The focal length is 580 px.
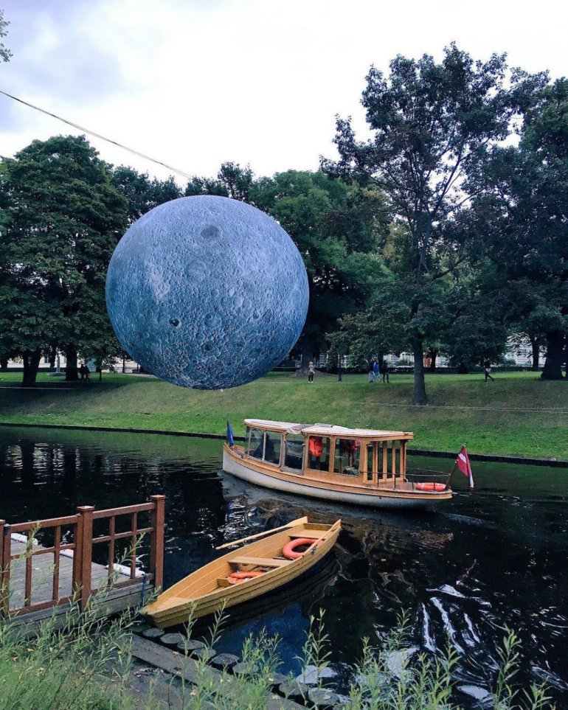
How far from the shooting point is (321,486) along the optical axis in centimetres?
2219

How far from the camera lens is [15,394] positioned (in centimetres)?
4678

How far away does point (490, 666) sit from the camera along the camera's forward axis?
10141 mm

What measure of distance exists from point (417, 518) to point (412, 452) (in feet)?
33.7

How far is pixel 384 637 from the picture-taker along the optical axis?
1105cm

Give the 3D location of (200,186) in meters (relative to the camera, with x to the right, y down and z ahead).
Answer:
(-6.95, -14.03, 48.53)

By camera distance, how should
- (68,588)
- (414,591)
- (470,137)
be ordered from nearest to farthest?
(68,588)
(414,591)
(470,137)

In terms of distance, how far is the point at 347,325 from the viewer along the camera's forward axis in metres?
36.8

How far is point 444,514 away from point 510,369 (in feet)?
154

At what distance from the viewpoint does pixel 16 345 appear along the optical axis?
42.3 m

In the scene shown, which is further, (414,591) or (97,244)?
(97,244)

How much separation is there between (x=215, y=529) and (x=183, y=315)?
15642mm

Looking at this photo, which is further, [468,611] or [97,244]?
[97,244]

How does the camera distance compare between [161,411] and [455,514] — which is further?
[161,411]

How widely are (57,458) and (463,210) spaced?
25.4 meters

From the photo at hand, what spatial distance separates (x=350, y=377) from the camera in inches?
2050

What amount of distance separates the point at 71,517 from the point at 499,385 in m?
31.1

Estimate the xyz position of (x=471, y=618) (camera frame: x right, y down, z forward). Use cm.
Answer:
(382, 537, 1189)

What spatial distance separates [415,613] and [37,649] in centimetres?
905

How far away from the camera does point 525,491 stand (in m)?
22.1

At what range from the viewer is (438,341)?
38.7m

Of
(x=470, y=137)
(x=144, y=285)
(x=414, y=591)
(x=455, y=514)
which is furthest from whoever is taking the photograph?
(x=470, y=137)

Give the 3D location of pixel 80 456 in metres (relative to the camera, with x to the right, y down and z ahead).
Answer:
(-10.42, 5.16, 29.86)
